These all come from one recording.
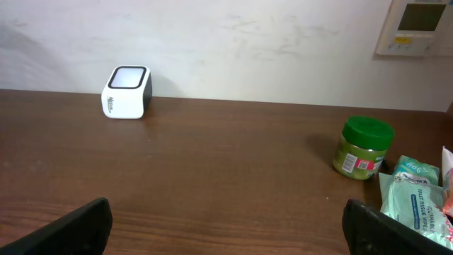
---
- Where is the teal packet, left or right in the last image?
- Right
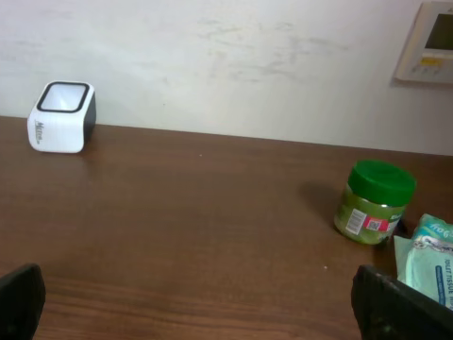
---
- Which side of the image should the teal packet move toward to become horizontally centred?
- Left
